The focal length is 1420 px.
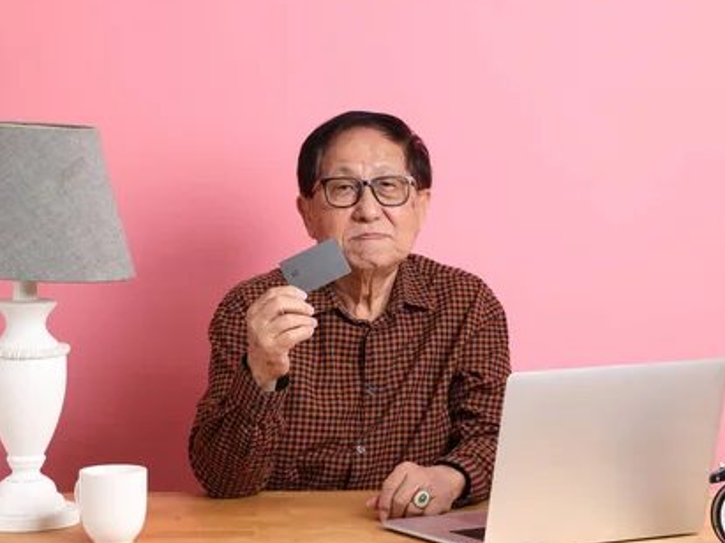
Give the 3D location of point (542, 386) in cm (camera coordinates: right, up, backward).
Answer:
(22, -14, -174)

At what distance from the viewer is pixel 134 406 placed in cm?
291

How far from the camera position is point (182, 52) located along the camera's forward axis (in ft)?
9.29

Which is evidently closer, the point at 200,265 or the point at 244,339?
the point at 244,339

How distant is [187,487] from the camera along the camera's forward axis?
2.94 m

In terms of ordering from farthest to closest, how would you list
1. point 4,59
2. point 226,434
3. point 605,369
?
point 4,59 → point 226,434 → point 605,369

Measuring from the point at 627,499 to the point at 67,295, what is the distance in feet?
4.59

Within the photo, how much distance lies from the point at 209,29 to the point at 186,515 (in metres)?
1.16

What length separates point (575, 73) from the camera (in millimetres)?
2922

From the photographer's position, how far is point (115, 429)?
2912mm

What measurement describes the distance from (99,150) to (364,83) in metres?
0.99

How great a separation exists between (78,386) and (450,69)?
1.00 meters

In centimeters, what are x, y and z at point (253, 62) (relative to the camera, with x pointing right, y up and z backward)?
(-22, 42, -285)

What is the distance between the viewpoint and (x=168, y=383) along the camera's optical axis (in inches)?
115

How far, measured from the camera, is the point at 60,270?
1.90 metres

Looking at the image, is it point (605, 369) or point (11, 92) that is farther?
point (11, 92)

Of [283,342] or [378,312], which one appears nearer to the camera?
[283,342]

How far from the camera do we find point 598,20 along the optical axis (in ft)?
9.57

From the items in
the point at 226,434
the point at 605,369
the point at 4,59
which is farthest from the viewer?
the point at 4,59

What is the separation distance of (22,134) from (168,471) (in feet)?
3.92

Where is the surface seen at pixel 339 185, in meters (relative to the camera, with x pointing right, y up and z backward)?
(-0.04, 0.15, -2.45)

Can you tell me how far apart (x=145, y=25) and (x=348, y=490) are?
3.51 ft

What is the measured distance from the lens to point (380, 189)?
8.07 feet
